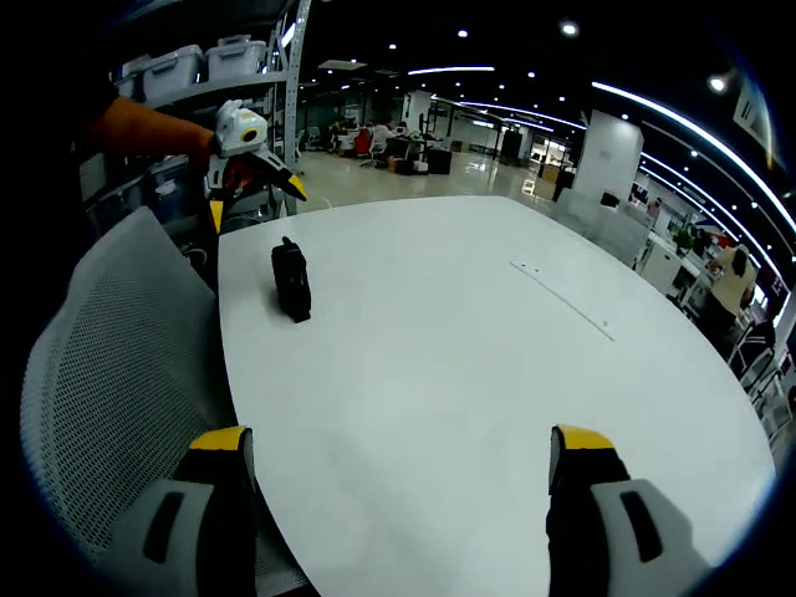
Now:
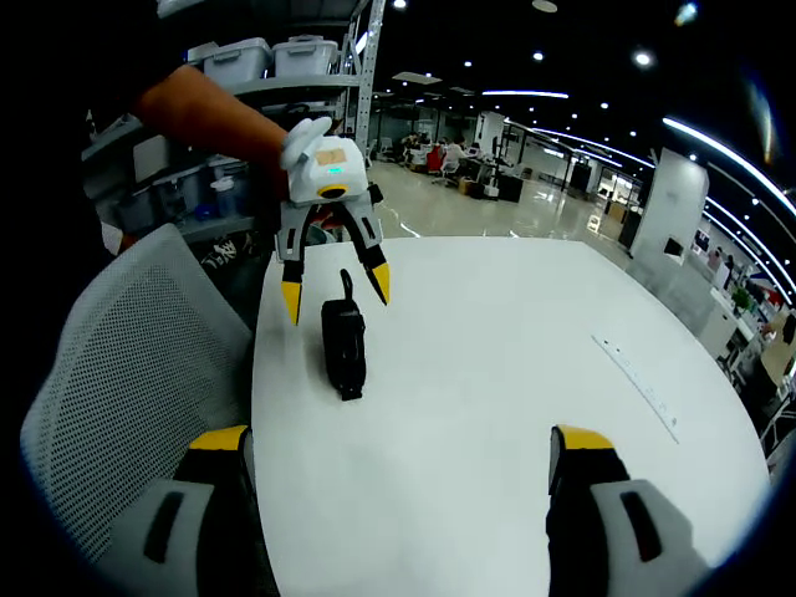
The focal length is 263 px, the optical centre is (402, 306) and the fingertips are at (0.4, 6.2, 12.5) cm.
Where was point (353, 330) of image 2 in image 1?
[297, 262]
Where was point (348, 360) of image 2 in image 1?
[296, 284]
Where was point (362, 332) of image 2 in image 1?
[304, 265]
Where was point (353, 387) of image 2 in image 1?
[302, 311]
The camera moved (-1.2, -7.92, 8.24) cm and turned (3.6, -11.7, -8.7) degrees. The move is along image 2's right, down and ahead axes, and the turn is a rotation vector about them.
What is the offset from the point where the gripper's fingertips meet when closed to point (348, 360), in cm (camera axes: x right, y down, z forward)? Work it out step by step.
Match in image 1: (296, 284)
Lens distortion: small
Without the rotation = (296, 284) rotated by (-3.6, 11.7, 8.7) degrees = (358, 290)
Shift in y = 290 − 360 = -70 px
Pixels from centre = 290 − 306 = -16 px
Depth = (focal length × move down − pixels from centre × move ahead) ÷ shift = (263 × (-7.92) − (-16) × 8.24) ÷ (-70) = (-2082.96 − (-131.84)) ÷ (-70) = -1951.12 ÷ (-70) = 27.9 cm
Right of the camera ≈ -5.9 cm
Down from the camera ≈ 5.8 cm
From the fingertips = (right, down, depth) − fingertips = (-5.9, 5.8, 27.9) − (0.4, 6.2, 12.5) = (-6.3, -0.4, 15.4) cm
Between the fingers? no
